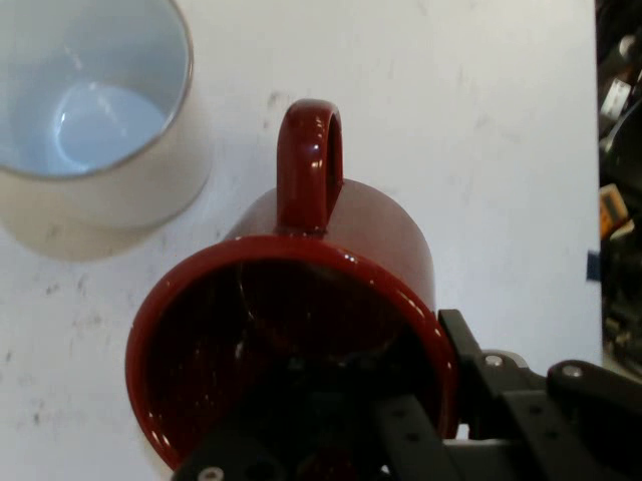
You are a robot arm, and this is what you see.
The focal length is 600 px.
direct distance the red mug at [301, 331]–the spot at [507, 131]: 21.0 cm.
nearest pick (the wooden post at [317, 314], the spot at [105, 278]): Wooden post not found.
